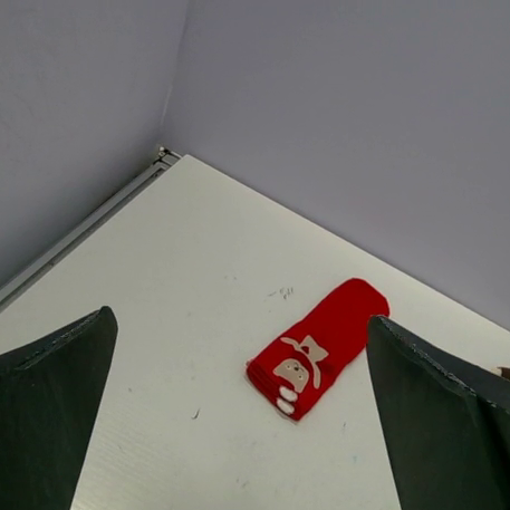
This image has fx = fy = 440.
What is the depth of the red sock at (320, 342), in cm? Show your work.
Physical size ≈ 7.7 cm
Opposite edges: (299, 321), (344, 366)
Apparent size = √((344 − 299)² + (366 − 321)²) = 64 px
Distance = focal length × physical size / apparent size = 440 × 7.7 / 64 = 52.9 cm
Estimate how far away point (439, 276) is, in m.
0.693
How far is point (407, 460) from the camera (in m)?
0.108
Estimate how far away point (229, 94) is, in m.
0.641
